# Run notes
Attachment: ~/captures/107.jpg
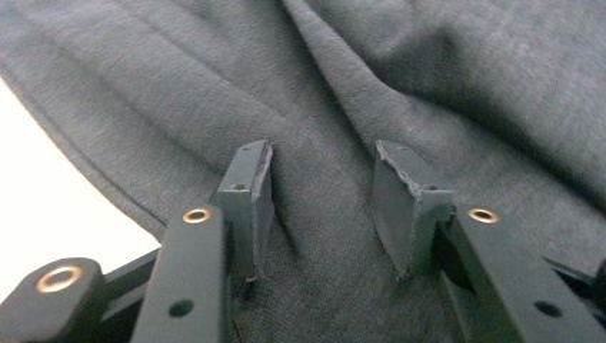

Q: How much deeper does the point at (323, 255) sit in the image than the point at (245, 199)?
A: About 25 millimeters.
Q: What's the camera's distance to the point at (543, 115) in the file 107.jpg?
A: About 115 millimeters.
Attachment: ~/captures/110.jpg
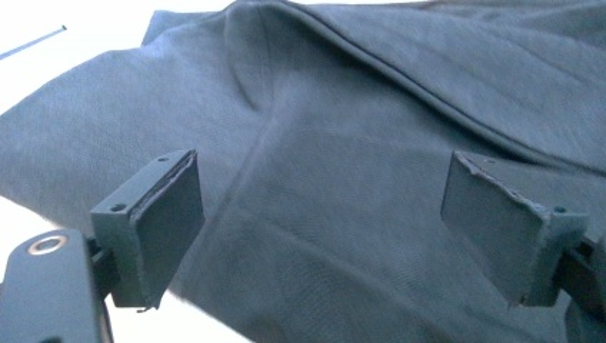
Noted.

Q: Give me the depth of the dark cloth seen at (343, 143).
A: About 198 millimeters.
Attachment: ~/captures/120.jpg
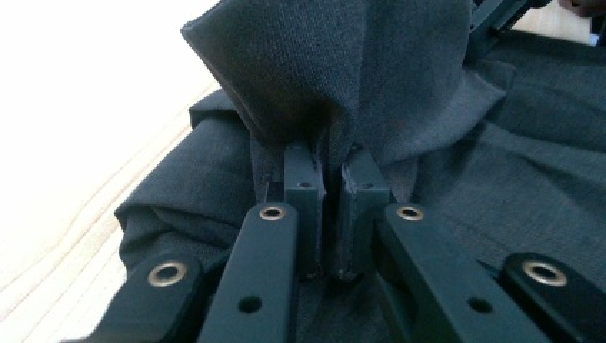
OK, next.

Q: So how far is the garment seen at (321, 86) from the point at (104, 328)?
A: About 76 millimeters.
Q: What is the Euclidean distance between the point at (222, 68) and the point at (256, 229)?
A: About 51 millimeters.
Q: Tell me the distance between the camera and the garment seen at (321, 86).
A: About 93 millimeters.
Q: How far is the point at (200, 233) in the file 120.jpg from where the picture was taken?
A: About 116 millimeters.
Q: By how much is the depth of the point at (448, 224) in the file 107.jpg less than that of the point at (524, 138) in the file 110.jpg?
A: 110 millimeters.
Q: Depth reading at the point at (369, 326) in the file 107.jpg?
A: About 98 millimeters.
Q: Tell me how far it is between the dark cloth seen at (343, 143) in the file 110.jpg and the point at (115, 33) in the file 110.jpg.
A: About 242 millimeters.
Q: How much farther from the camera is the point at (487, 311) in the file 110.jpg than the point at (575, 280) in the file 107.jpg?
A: 70 millimeters.
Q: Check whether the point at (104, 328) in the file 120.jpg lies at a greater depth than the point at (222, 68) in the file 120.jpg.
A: No.
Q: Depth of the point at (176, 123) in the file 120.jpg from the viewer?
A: About 190 millimeters.
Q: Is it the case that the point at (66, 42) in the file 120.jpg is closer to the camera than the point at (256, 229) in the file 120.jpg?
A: No.
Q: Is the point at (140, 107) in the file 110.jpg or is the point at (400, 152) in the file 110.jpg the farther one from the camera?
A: The point at (140, 107) in the file 110.jpg.
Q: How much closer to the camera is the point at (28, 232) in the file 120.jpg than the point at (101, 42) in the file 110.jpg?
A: 130 millimeters.
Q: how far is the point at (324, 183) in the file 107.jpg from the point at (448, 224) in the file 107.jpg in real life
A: About 47 millimeters.
